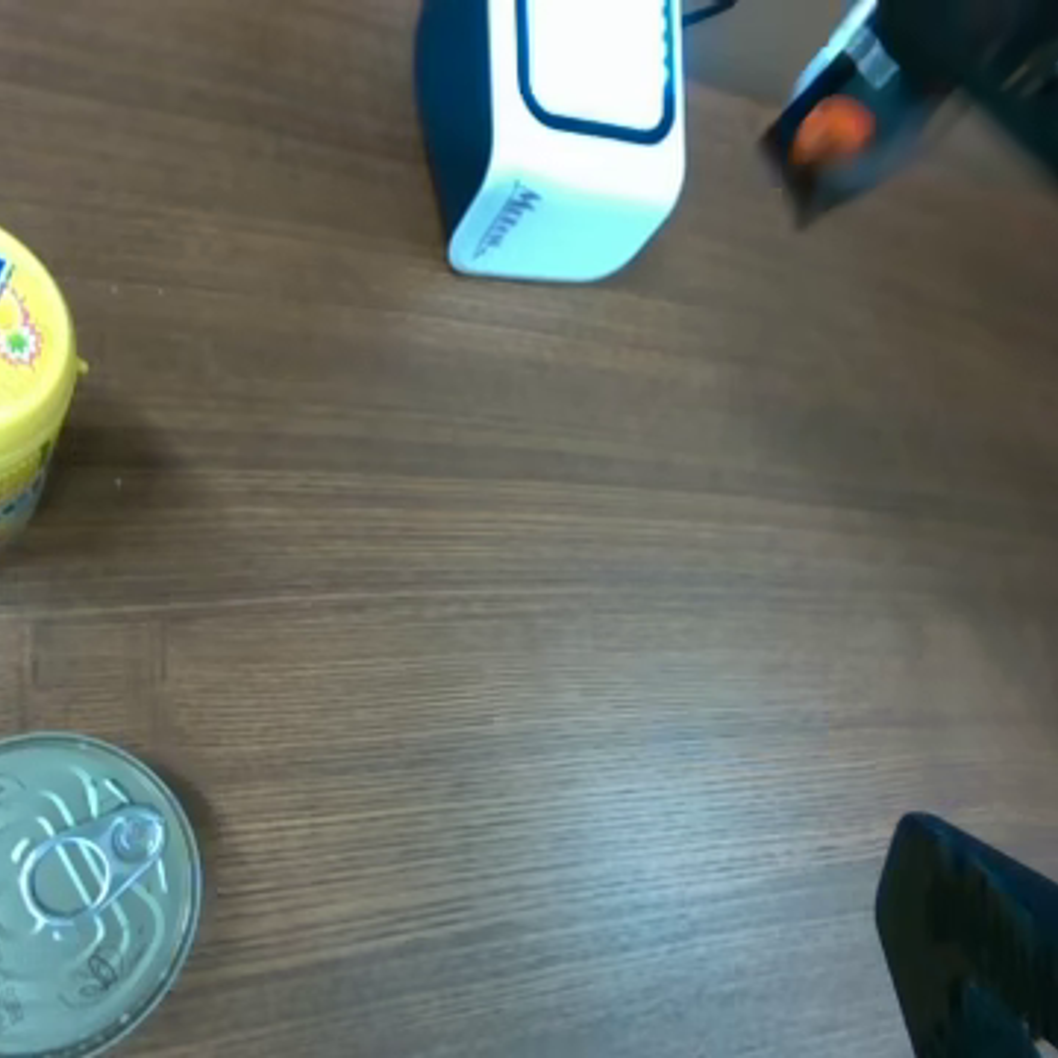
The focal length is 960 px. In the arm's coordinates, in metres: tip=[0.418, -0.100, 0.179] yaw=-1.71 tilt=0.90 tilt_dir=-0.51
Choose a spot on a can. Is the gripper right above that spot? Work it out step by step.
Can: pixel (42, 900)
Spot straight below the gripper: (127, 877)
Gap right in the picture: about -0.019 m
Gap up in the picture: about -0.006 m
Picture right, in the arm's axes = (cos(yaw), sin(yaw)) = (cos(-1.71), sin(-1.71)) = (-0.139, -0.990)
Picture up, in the arm's axes = (-sin(yaw), cos(yaw)) = (0.990, -0.139)
Move = gap right * picture right + gap up * picture up = -0.019 * (-0.139, -0.990) + (-0.006) * (0.990, -0.139) = (-0.003, 0.020) m
New position = tip + move = (0.418, -0.100) + (-0.003, 0.020) = (0.415, -0.080) m
Distance to move = sqrt((-0.003)^2 + 0.020^2) = 0.02022 m
Lined up (within 0.02 m)? 0.02022 >= 0.02, so no
